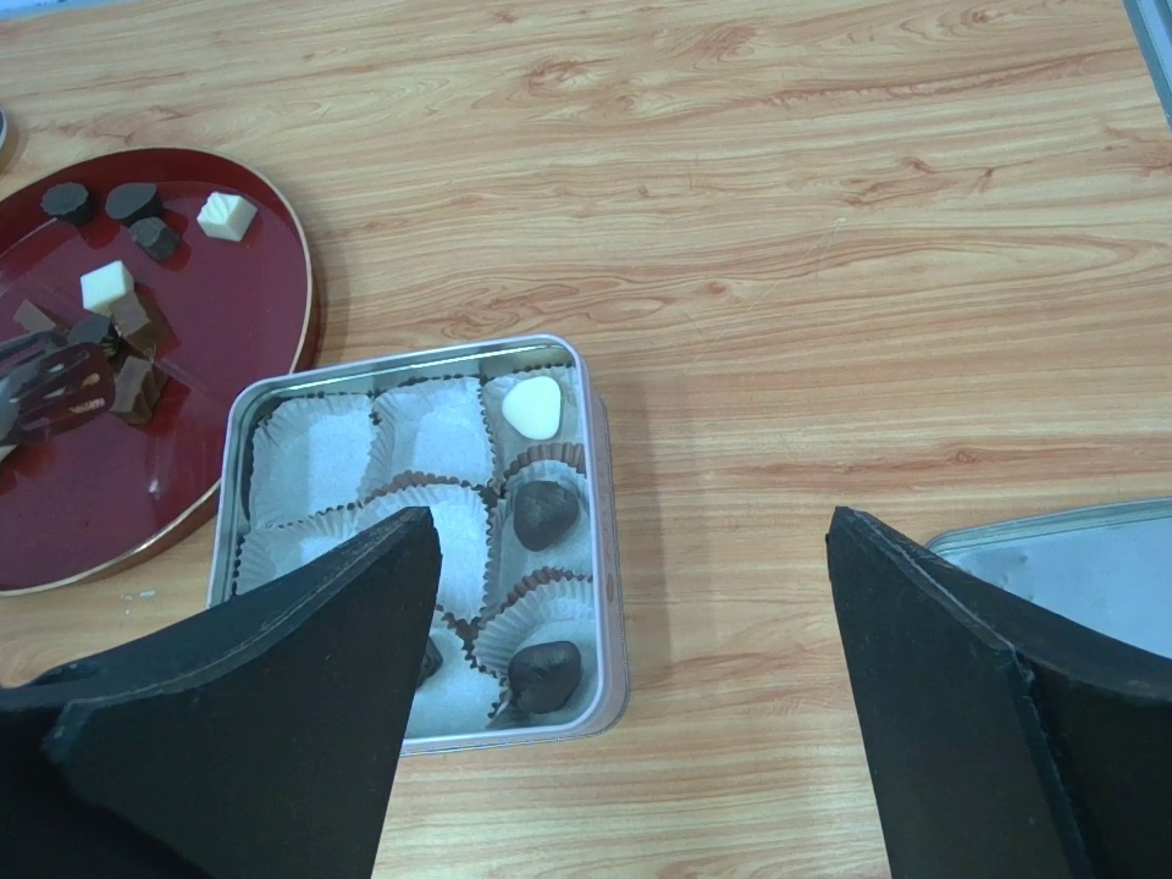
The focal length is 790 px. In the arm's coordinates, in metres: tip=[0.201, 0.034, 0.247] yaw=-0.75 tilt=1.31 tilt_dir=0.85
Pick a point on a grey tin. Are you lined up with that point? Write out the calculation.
Grey tin: pixel (603, 547)
Spot straight below the gripper: (706, 682)
Offset right in the picture ~ -0.040 m
Offset up in the picture ~ 0.054 m
Picture right, in the arm's axes = (cos(yaw), sin(yaw)) = (cos(-0.75), sin(-0.75)) = (0.732, -0.682)
Picture up, in the arm's axes = (-sin(yaw), cos(yaw)) = (0.682, 0.732)
Move = offset right * picture right + offset up * picture up = -0.040 * (0.732, -0.682) + 0.054 * (0.682, 0.732) = (0.008, 0.067) m
Target = tip + move = (0.201, 0.034) + (0.008, 0.067) = (0.209, 0.101) m
Length of the move = sqrt(0.008**2 + 0.067**2) = 0.067 m
Lined up (within 0.02 m)? 0.067 >= 0.02, so no
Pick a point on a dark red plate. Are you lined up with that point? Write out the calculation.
Dark red plate: pixel (65, 514)
Spot straight below the gripper: (706, 682)
Offset right in the picture ~ -0.362 m
Offset up in the picture ~ 0.100 m
Picture right, in the arm's axes = (cos(yaw), sin(yaw)) = (cos(-0.75), sin(-0.75)) = (0.732, -0.682)
Picture up, in the arm's axes = (-sin(yaw), cos(yaw)) = (0.682, 0.732)
Move = offset right * picture right + offset up * picture up = -0.362 * (0.732, -0.682) + 0.100 * (0.682, 0.732) = (-0.197, 0.320) m
Target = tip + move = (0.201, 0.034) + (-0.197, 0.320) = (0.004, 0.354) m
Length of the move = sqrt((-0.197)**2 + 0.320**2) = 0.376 m
Lined up (within 0.02 m)? 0.376 >= 0.02, so no
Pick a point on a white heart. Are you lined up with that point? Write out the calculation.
White heart: pixel (537, 405)
Spot straight below the gripper: (706, 682)
Offset right in the picture ~ -0.077 m
Offset up in the picture ~ 0.134 m
Picture right, in the arm's axes = (cos(yaw), sin(yaw)) = (cos(-0.75), sin(-0.75)) = (0.732, -0.682)
Picture up, in the arm's axes = (-sin(yaw), cos(yaw)) = (0.682, 0.732)
Move = offset right * picture right + offset up * picture up = -0.077 * (0.732, -0.682) + 0.134 * (0.682, 0.732) = (0.035, 0.151) m
Target = tip + move = (0.201, 0.034) + (0.035, 0.151) = (0.236, 0.185) m
Length of the move = sqrt(0.035**2 + 0.151**2) = 0.155 m
Lined up (within 0.02 m)? 0.155 >= 0.02, so no
